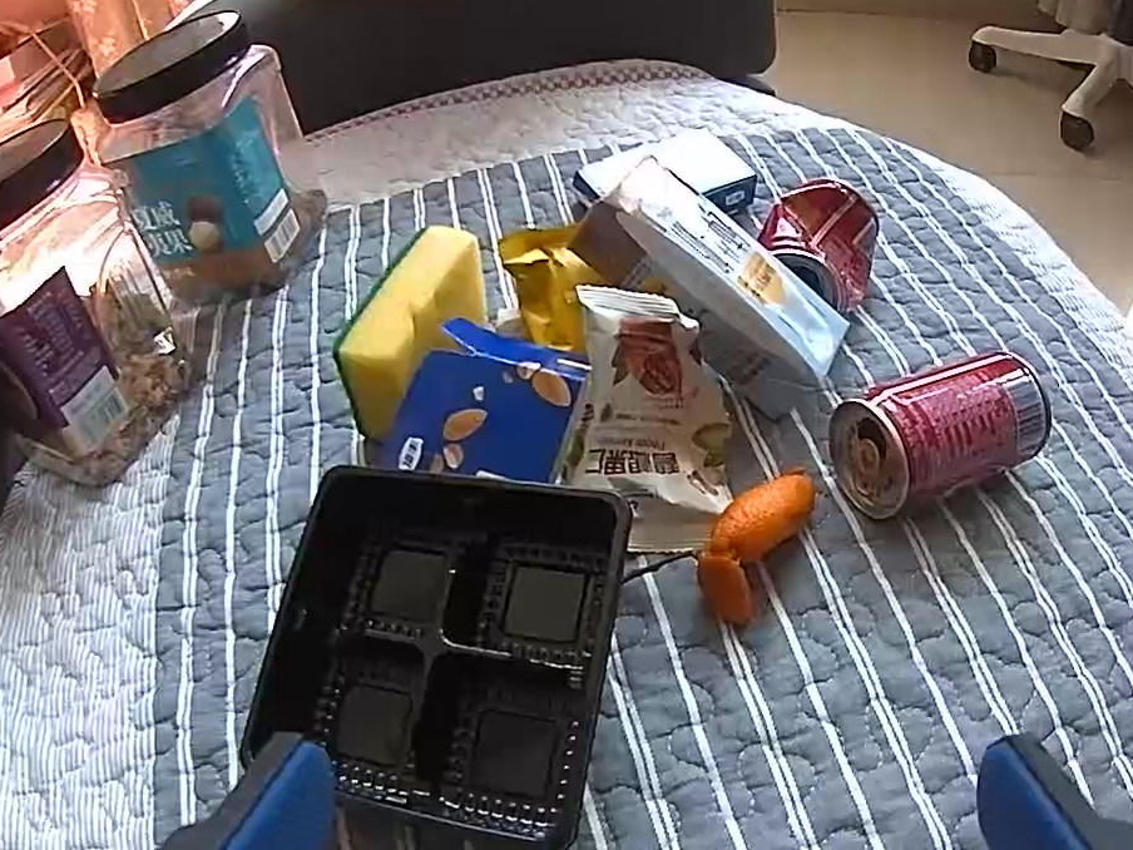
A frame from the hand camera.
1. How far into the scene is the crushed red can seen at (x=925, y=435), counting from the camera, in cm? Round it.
27
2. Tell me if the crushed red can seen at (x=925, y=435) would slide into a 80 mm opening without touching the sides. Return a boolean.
True
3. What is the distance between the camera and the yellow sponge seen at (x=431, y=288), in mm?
306
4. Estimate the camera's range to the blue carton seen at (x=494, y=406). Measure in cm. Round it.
29
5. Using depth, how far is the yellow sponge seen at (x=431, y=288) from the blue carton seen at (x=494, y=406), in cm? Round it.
7
